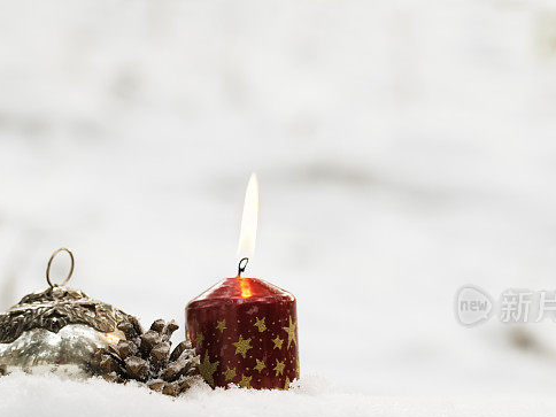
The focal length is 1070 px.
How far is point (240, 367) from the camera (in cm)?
49.1
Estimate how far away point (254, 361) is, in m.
0.492
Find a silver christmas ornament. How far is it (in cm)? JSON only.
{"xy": [47, 333], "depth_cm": 47.1}
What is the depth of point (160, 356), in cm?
47.8
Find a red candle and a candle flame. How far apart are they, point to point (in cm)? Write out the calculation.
Red candle: at (246, 324), depth ≈ 49.3 cm
Candle flame: at (249, 218), depth ≈ 52.7 cm
Gap in the image plane ≈ 5.2 cm
Depth gap = 52.7 - 49.3 = 3.4 cm
Straight-line distance = sqrt(gap in the image plane^2 + depth gap^2) = sqrt(5.2^2 + 3.4^2) = 6.2 cm
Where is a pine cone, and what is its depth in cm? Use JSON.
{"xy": [149, 358], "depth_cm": 48.3}
